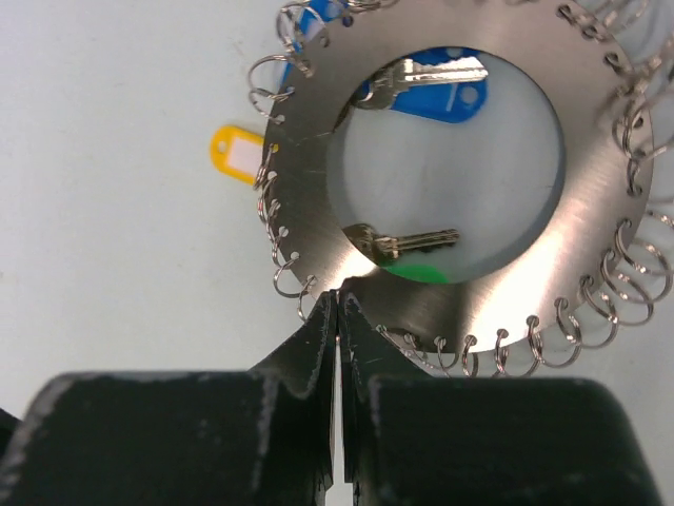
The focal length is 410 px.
If I drag the green tag @ x=416, y=272 straight away from the yellow tag @ x=240, y=154, which way does it move in the image, left or right?

Right

Suppose I flip the picture like a mirror. Where does the yellow tag @ x=240, y=154 land relative to the blue tag @ x=432, y=90: left or right?

Right

If you swept your eyes up from the bottom edge of the picture, which of the green tag @ x=416, y=272 or the blue tag @ x=432, y=90 would you come to first?

The green tag

